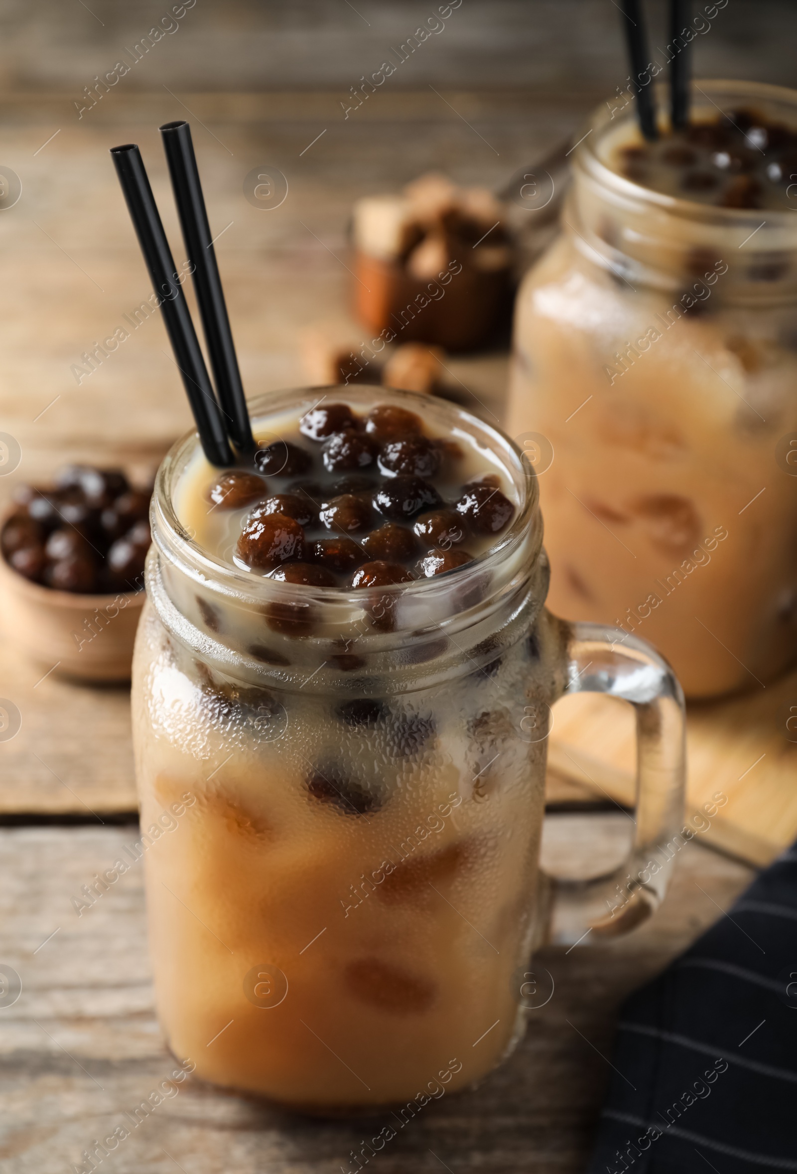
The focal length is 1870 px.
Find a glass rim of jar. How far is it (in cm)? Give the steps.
Position in the image: (338, 594)
Opposite edges: (152, 520), (535, 489)
Apparent size = √((535 - 152)² + (520 - 489)²) = 384 px
Physical size ≈ 7.2 cm
Depth = focal length · physical size / apparent size = 1870 · 7.2 / 384 = 35.1 cm
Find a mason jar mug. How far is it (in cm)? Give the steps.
Position in the image: (367, 803)
Opposite edges: (327, 1108), (426, 398)
Apparent size = √((426 - 327)² + (1108 - 398)²) = 717 px
Physical size ≈ 13.9 cm
Depth = focal length · physical size / apparent size = 1870 · 13.9 / 717 = 36.3 cm
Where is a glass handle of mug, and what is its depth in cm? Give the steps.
Position in the image: (653, 783)
Opposite edges: (617, 934), (636, 638)
Apparent size = √((636 - 617)² + (934 - 638)²) = 297 px
Physical size ≈ 6.2 cm
Depth = focal length · physical size / apparent size = 1870 · 6.2 / 297 = 39.0 cm
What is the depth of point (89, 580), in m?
0.500
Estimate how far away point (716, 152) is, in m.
0.479
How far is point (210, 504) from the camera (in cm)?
36.5
